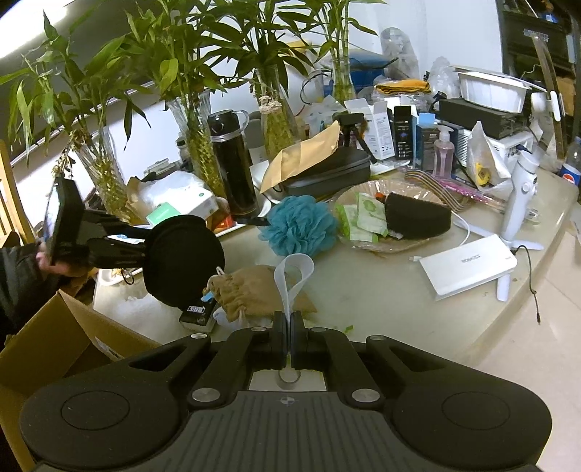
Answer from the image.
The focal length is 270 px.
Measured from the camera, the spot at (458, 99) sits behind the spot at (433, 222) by 7.3 inches.
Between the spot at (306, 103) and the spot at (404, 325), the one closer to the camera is the spot at (404, 325).
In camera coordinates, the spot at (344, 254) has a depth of 18.1 inches.
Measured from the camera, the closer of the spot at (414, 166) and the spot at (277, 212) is the spot at (277, 212).
